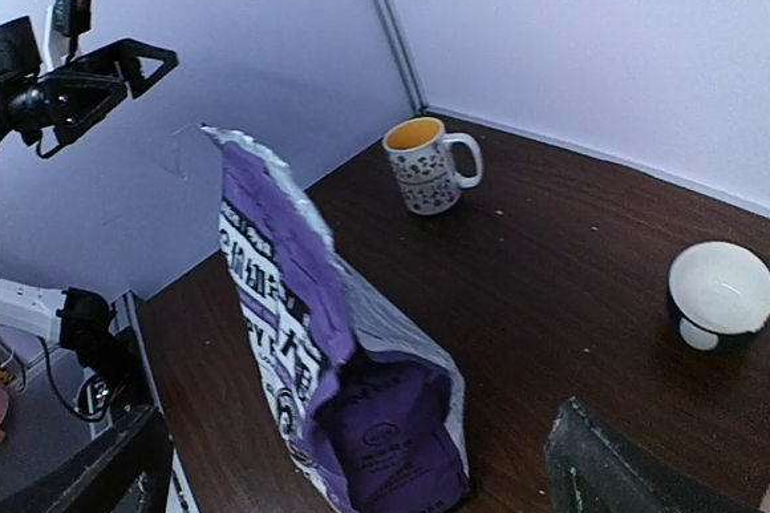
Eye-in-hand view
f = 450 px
(1) How far does the small bowl located at (718, 301) sit to either side of the jaws?
A) 365 millimeters right B) 365 millimeters left
Solution: A
(2) The bag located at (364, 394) sideways from the fingers: how far, in mm? A rough figure will do.
Solution: 4 millimeters right
(3) Question for the scene: gripper goes 80 millimeters ahead in its facing direction — is the small bowl located at (718, 301) still beyond it?
A) Yes B) No
Solution: A
(4) Tell me the along-axis distance from the gripper's tips to the bag.
A) 206 millimeters B) 95 millimeters C) 140 millimeters
Solution: B
